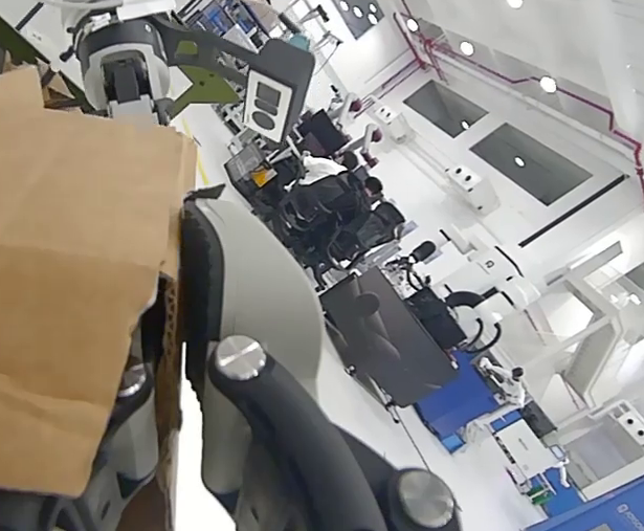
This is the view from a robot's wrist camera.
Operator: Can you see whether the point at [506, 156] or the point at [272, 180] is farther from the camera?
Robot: the point at [506, 156]
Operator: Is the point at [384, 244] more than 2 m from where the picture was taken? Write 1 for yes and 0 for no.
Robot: 1
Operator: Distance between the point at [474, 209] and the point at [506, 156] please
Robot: around 1.08 m
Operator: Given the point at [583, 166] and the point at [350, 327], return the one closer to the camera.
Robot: the point at [350, 327]
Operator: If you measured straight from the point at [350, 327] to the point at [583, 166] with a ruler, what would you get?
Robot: around 4.45 m
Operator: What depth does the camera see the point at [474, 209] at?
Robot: around 6.91 m
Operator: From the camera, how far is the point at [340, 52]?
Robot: around 6.73 m
